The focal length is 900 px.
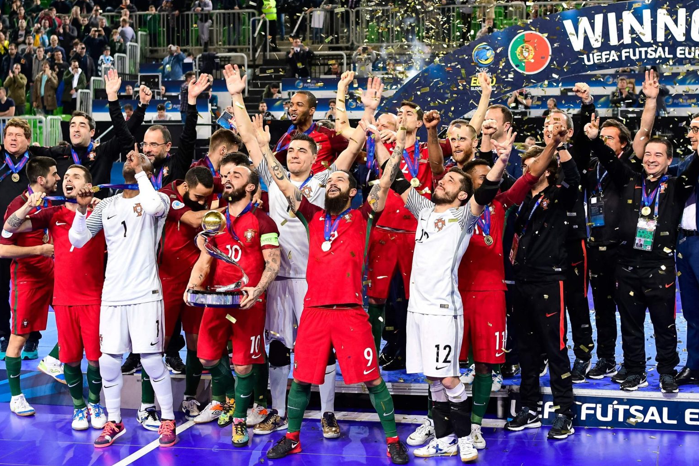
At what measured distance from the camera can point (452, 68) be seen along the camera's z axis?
812 centimetres

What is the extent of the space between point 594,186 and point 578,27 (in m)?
1.45

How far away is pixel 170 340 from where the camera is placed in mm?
7763

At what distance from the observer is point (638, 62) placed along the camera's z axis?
7.66m

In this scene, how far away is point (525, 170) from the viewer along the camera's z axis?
666cm

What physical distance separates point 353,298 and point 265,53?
1653 cm

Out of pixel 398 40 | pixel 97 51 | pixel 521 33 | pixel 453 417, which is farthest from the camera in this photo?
pixel 97 51

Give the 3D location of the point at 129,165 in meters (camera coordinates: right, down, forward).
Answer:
(-1.66, -0.51, 6.86)

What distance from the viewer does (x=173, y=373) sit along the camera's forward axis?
7.74 meters

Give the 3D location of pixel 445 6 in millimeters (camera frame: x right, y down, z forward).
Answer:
(1856, -4357, 17313)

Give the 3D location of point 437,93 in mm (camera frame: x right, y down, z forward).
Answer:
(795, -1263, 8145)

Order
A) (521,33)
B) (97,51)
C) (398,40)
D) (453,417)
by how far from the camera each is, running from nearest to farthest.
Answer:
(453,417), (521,33), (398,40), (97,51)

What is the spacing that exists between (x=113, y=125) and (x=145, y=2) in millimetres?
17361

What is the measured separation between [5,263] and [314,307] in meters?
3.79

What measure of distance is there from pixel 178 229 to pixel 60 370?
5.58 feet

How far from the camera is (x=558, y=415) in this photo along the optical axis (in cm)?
675

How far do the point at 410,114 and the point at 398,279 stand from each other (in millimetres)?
1538

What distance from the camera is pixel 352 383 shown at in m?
6.22

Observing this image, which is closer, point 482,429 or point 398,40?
point 482,429

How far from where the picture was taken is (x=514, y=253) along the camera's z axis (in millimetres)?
6992

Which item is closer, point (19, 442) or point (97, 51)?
point (19, 442)

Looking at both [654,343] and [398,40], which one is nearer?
[654,343]

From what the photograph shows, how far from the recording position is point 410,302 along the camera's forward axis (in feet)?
21.1
